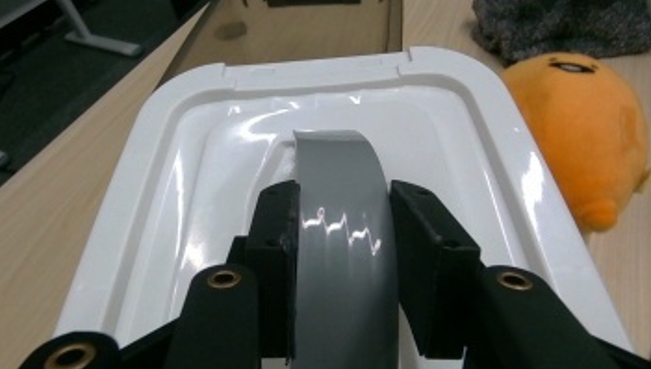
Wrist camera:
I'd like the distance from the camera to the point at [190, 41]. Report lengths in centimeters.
31 cm
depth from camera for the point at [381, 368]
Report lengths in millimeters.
86 mm
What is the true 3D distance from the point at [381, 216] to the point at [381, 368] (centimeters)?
3 cm
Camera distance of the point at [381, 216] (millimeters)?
100 mm
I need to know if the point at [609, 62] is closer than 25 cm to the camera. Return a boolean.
false
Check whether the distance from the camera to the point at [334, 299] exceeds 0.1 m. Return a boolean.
false
